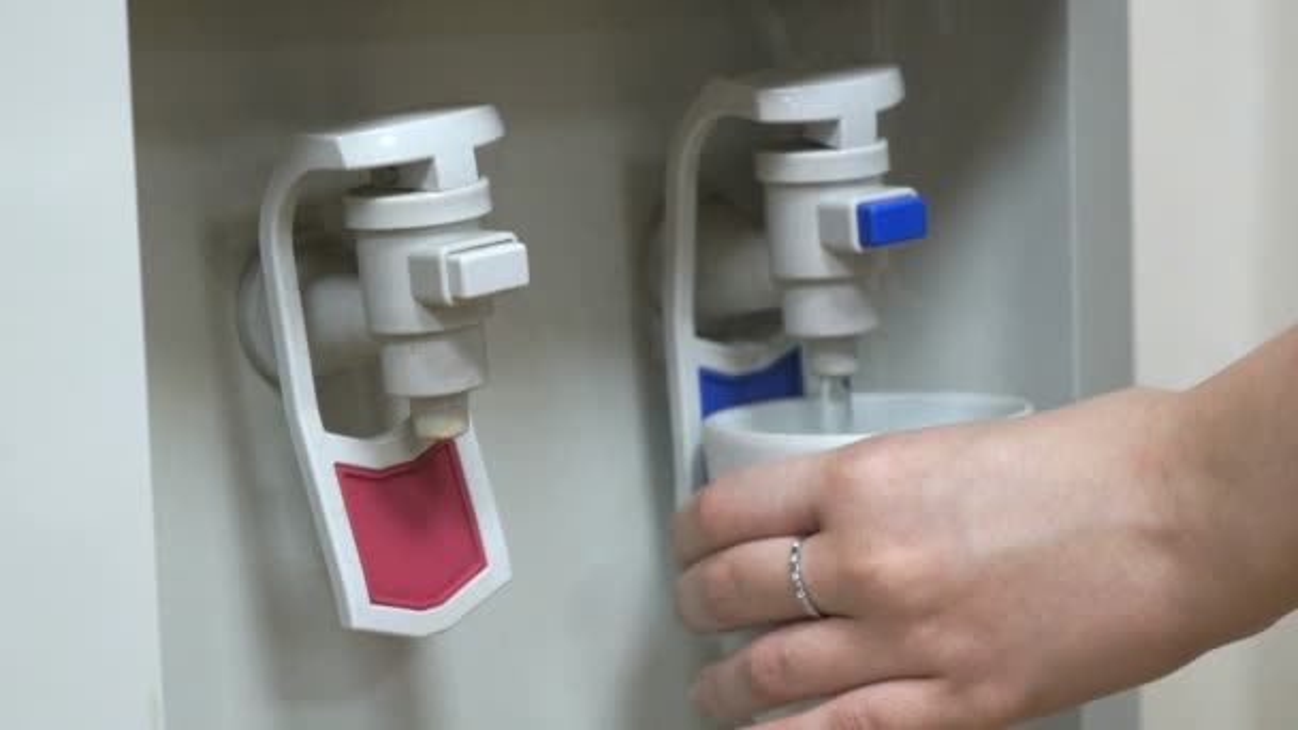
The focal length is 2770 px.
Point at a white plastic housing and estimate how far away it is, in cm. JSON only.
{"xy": [398, 338], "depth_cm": 59.2}
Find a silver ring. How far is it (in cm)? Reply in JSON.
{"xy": [799, 581], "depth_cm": 63.3}
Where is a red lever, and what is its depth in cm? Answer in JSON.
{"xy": [415, 528], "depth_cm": 62.3}
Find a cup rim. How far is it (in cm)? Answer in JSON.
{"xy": [746, 413], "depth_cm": 69.8}
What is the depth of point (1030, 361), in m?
0.719
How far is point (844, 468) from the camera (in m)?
0.625
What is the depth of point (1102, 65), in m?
0.688
